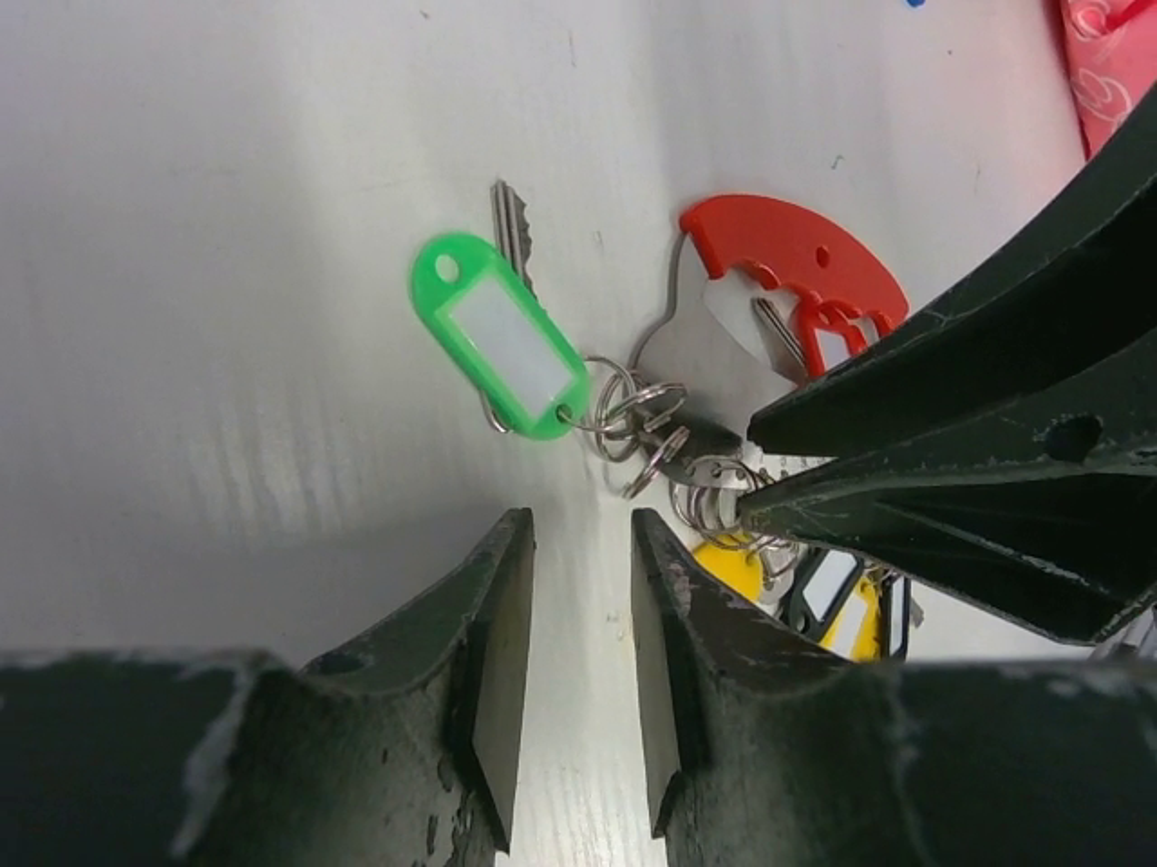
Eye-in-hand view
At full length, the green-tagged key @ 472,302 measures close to 4.9 centimeters.
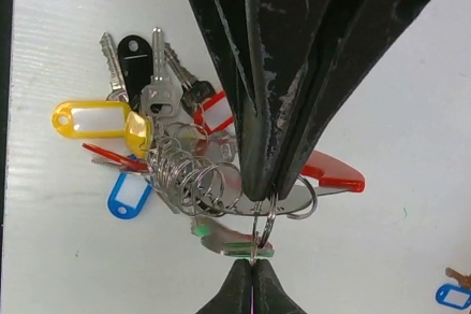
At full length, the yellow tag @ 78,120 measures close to 4.3 centimeters.
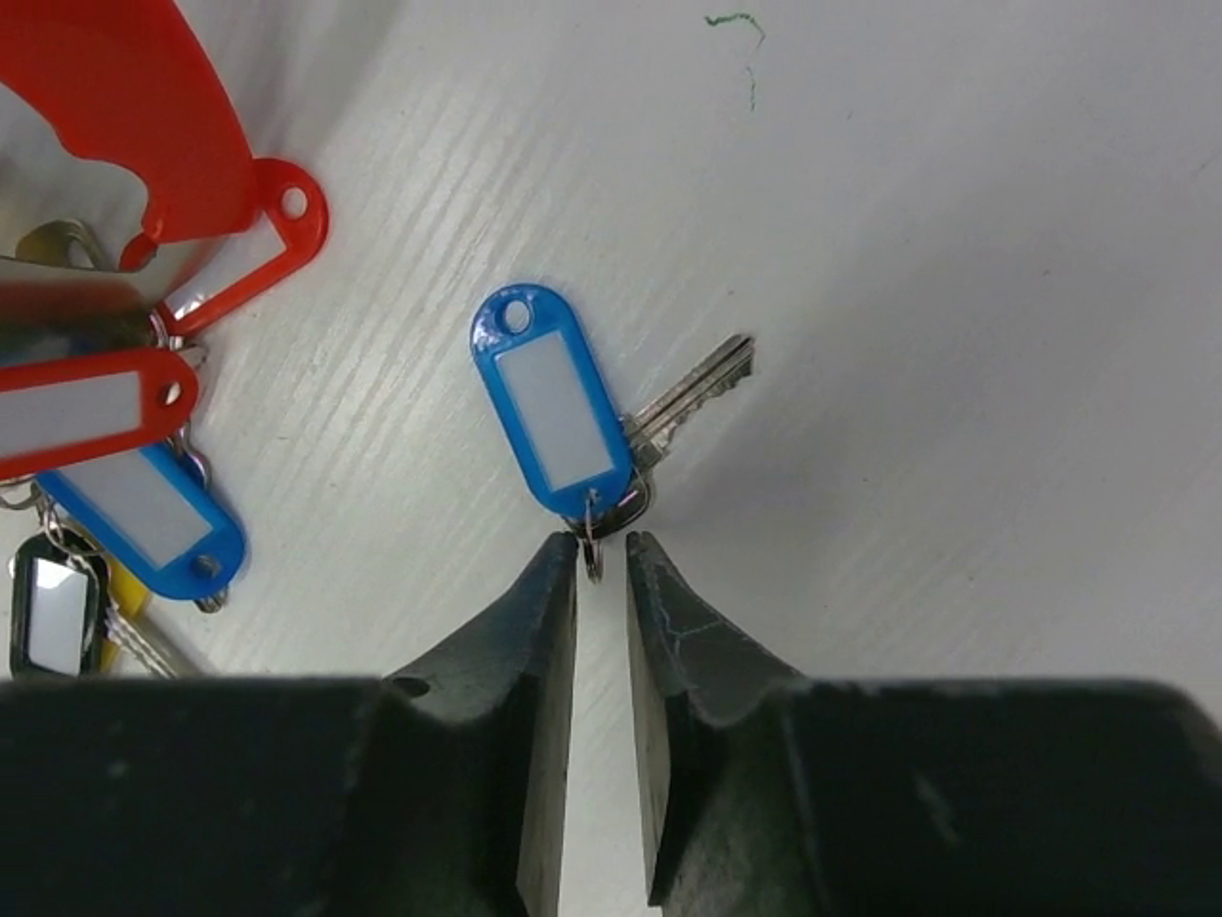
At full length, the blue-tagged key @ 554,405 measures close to 4.9 centimeters.
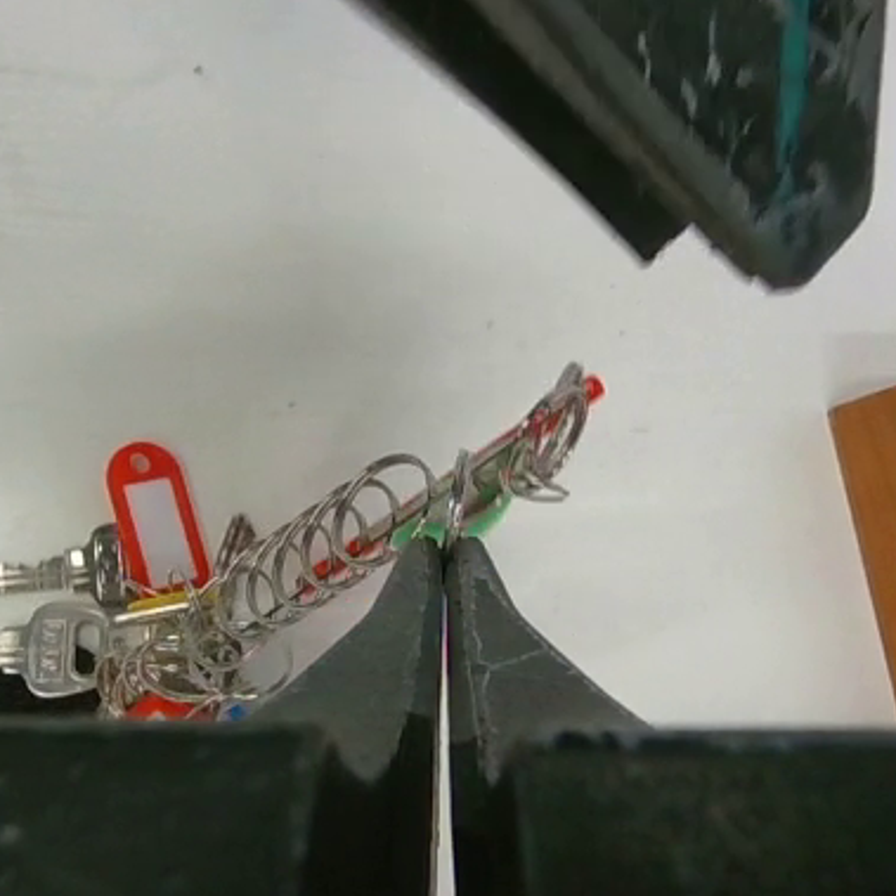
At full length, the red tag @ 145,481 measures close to 4.1 centimeters.
